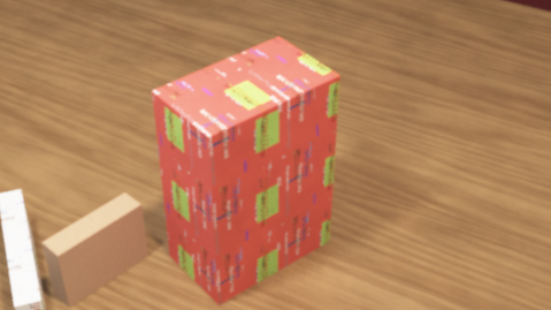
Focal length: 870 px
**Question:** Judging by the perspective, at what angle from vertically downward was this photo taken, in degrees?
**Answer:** 52 degrees

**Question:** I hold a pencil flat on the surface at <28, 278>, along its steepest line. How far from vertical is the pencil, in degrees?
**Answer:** 90 degrees

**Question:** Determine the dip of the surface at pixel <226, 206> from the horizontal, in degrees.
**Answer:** 90 degrees

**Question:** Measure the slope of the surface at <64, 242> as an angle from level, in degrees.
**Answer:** 2 degrees

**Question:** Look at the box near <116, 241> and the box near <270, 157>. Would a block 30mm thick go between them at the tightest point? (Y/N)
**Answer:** N

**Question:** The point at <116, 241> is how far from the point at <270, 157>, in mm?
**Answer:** 168mm

